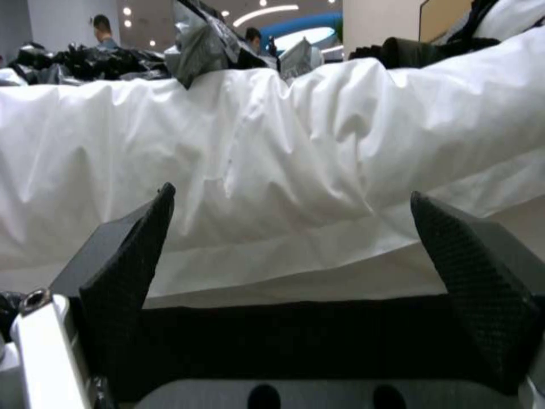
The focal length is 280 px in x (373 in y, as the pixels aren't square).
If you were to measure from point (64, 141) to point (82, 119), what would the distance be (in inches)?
0.84

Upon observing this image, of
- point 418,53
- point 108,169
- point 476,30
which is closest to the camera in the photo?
point 108,169

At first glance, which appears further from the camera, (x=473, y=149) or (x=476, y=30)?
(x=476, y=30)

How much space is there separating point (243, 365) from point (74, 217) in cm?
22.0

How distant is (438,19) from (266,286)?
5.934 ft

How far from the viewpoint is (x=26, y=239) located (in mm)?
253

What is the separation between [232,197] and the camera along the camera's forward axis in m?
0.269

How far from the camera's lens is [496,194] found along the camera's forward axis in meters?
0.271

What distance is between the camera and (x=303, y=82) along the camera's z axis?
32.0 cm

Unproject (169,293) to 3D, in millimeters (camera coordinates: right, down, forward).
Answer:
(-107, 68, 287)

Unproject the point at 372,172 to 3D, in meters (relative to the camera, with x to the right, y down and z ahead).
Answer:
(0.099, -0.025, 0.277)

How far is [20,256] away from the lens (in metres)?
0.255

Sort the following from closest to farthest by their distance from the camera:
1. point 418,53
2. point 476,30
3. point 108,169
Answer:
point 108,169
point 418,53
point 476,30

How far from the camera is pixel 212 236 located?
10.74 inches

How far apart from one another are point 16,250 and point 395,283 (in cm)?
37.5

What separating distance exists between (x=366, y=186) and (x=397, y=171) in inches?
1.27

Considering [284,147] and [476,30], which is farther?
[476,30]

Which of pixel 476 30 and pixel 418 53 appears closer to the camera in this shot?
pixel 418 53

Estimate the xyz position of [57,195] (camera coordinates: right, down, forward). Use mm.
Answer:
(-197, -8, 251)

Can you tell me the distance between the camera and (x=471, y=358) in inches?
13.95

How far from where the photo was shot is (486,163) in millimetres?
269

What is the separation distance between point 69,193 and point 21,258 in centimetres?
6.5

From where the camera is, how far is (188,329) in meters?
0.323
